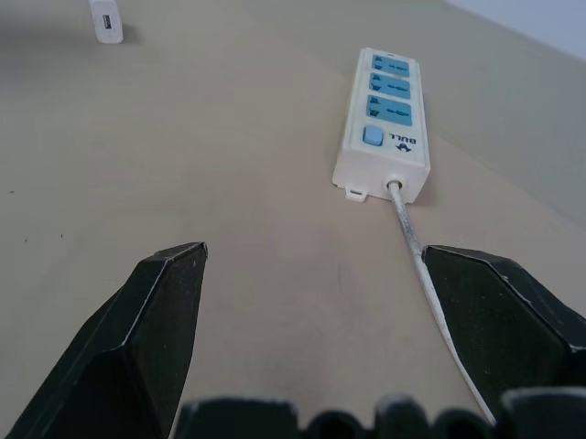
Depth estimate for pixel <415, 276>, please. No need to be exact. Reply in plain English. From the lens, pixel <415, 276> is about 21 cm away.
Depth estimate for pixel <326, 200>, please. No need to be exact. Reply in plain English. From the lens, pixel <326, 200> is about 25 cm away.
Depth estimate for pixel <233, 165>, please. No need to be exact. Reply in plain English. From the lens, pixel <233, 165> is about 26 cm away.
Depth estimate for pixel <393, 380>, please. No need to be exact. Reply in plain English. From the lens, pixel <393, 380> is about 17 cm away.
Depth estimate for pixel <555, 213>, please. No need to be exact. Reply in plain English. From the lens, pixel <555, 213> is about 28 cm away.
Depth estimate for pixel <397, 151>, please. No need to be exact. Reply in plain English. From the lens, pixel <397, 151> is about 23 cm away.
